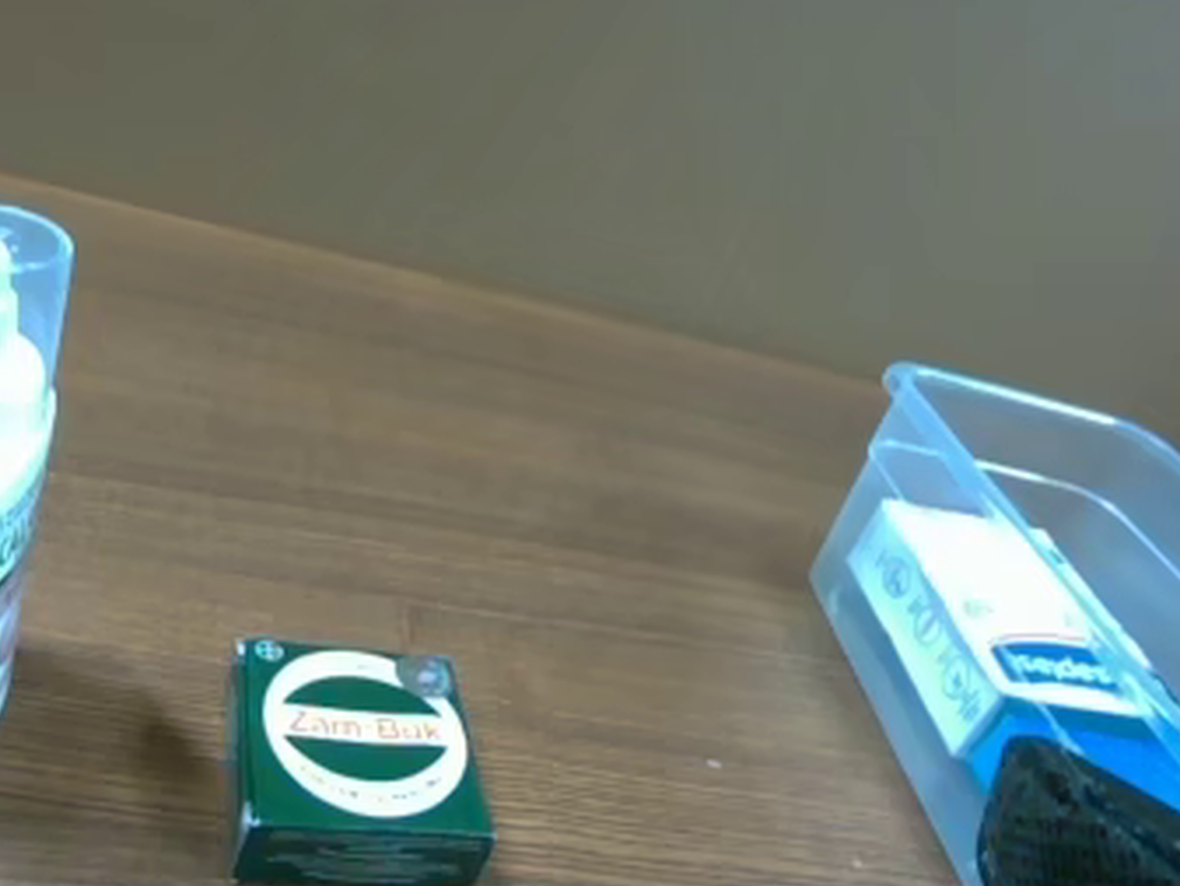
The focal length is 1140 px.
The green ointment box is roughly 0.062 m across.
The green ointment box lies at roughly 0.295 m from the camera.
